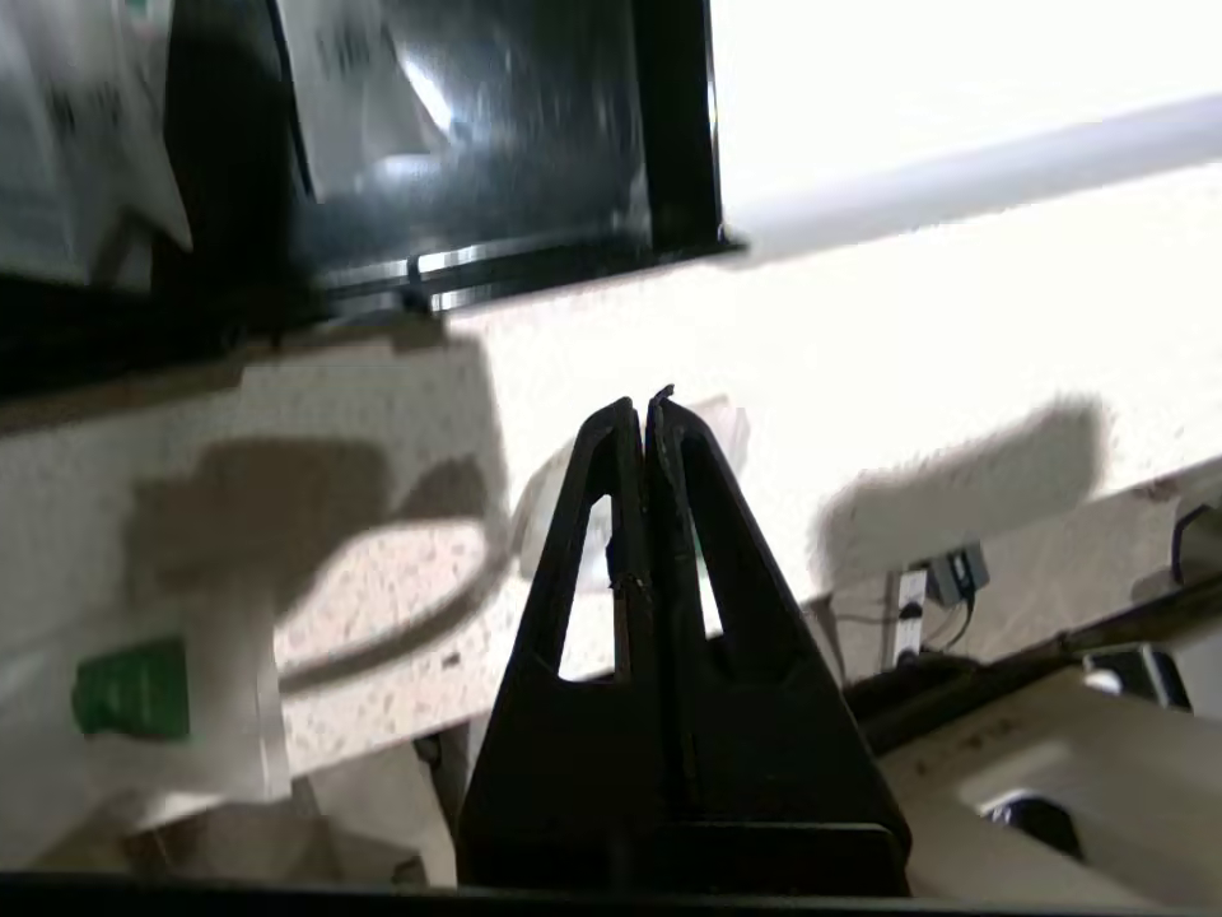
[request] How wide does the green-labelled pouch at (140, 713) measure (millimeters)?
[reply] ~29 millimeters
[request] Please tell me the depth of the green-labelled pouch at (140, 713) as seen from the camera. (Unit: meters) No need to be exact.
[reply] ~0.22 meters
